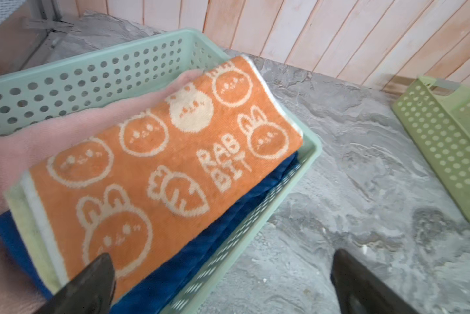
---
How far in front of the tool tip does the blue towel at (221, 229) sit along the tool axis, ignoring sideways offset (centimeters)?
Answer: approximately 11.7 cm
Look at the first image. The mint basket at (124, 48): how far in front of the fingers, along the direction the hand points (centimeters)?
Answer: approximately 23.1 cm
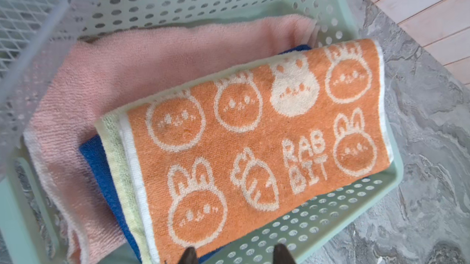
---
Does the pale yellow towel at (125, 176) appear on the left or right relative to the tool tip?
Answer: left
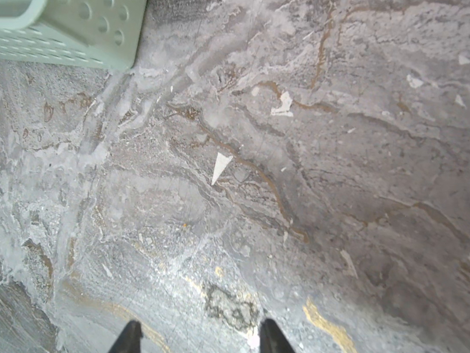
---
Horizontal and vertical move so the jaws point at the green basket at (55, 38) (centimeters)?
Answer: left 7.8 cm, up 7.7 cm
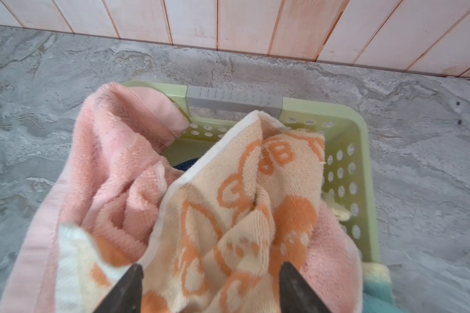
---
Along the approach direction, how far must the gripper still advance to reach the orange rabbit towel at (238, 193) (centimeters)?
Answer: approximately 5.1 cm
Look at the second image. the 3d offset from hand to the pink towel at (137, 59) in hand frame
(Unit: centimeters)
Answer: left 9.1 cm, up 2.7 cm, forward 17.7 cm
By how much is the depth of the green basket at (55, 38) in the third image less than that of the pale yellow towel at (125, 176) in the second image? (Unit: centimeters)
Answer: 3.0 cm
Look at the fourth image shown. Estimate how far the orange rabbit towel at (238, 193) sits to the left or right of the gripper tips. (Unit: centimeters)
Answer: right 1.8 cm
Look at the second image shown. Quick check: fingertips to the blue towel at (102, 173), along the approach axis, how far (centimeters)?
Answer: approximately 10.0 cm
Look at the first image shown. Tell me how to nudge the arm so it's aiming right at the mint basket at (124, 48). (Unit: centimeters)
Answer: left 11.8 cm, up 5.6 cm
